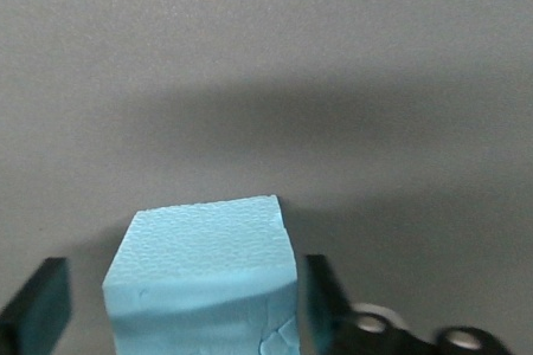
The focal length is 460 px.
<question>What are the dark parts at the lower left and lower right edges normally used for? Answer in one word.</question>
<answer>Gripping</answer>
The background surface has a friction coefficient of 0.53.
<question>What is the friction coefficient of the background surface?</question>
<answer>It is 0.53.</answer>
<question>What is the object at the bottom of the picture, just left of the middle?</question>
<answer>It is a light blue block with a textured top.</answer>
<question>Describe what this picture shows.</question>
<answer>A light blue block sits between the dark fingers of a gripper, against a plain grey surface with soft shadows.</answer>
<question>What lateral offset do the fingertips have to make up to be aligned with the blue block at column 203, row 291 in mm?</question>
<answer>right 6</answer>
